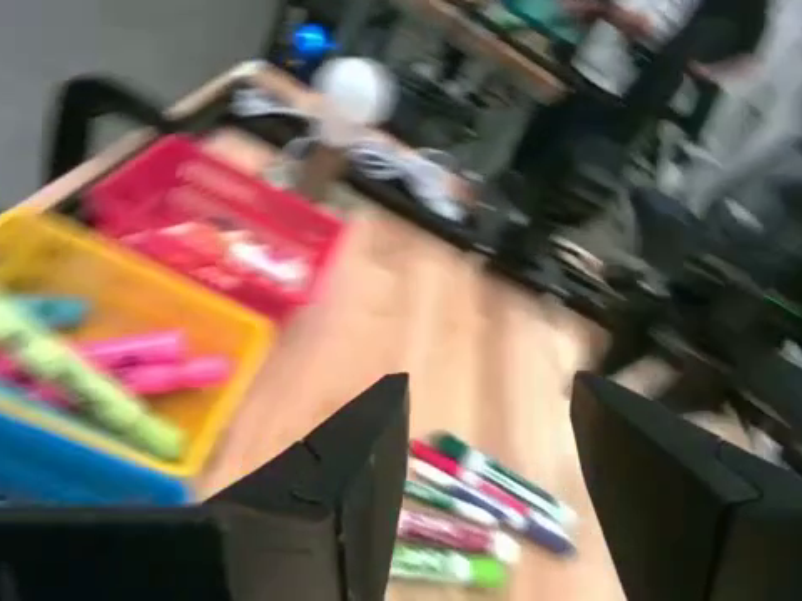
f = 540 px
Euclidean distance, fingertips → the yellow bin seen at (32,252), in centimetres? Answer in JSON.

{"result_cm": 31}

